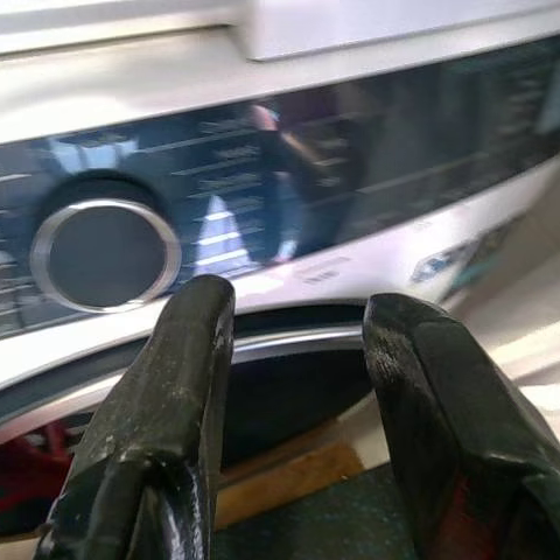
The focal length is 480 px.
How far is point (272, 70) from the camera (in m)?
0.17
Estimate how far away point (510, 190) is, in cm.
30.8
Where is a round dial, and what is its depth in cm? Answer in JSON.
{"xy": [105, 253], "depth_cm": 18.0}
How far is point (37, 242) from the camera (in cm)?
16.5
